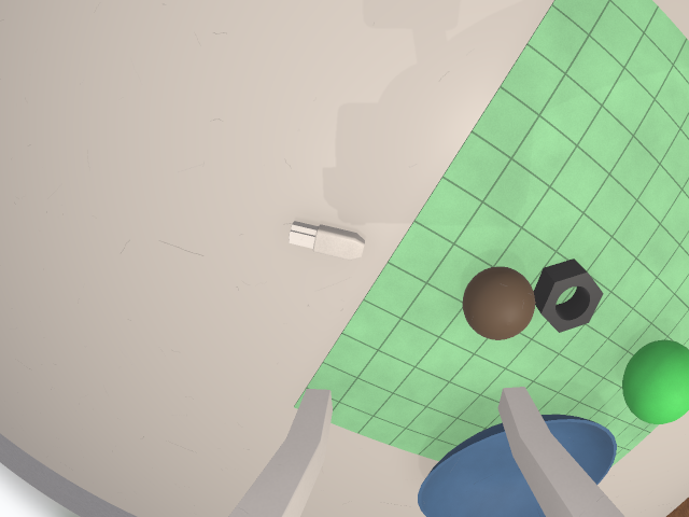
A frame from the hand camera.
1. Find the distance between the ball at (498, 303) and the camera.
approx. 18.3 centimetres
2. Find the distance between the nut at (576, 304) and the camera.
approx. 21.1 centimetres
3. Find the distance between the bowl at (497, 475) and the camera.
approx. 29.7 centimetres
